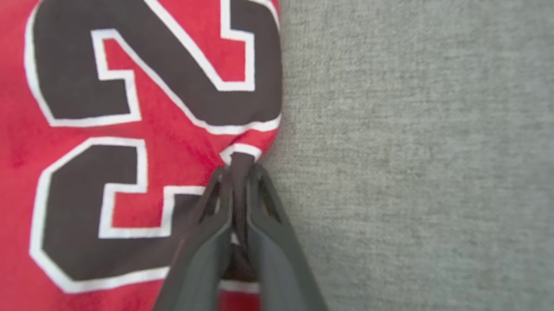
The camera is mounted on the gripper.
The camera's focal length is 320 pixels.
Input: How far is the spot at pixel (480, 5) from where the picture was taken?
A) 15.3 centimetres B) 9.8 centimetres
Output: B
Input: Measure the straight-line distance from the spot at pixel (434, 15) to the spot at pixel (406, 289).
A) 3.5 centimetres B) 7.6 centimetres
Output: B
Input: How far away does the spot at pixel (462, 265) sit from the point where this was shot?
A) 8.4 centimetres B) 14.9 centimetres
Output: A
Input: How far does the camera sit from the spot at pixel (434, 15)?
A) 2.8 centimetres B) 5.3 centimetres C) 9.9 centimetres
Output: C
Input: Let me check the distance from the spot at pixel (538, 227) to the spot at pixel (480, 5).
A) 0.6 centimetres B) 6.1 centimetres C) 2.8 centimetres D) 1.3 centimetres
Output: B
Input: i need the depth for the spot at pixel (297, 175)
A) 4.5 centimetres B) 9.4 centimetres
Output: B
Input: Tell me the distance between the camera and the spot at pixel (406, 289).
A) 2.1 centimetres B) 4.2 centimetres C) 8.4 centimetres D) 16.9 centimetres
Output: C
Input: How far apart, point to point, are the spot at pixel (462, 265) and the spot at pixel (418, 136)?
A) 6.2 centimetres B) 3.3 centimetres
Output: B
